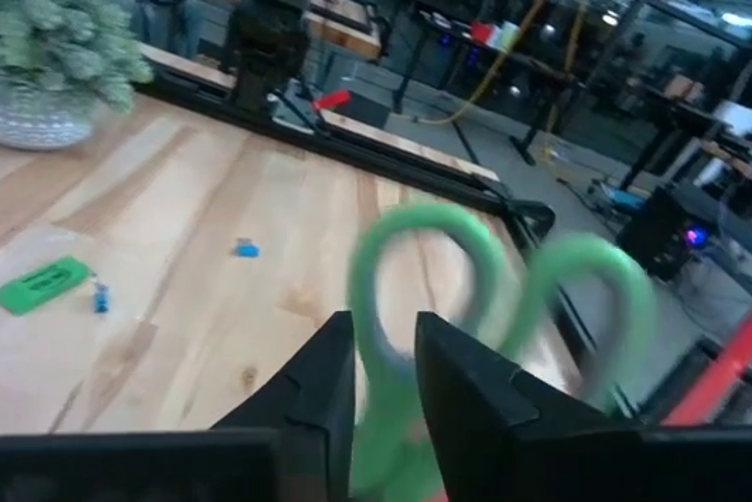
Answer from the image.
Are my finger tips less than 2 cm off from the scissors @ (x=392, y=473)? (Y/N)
N.
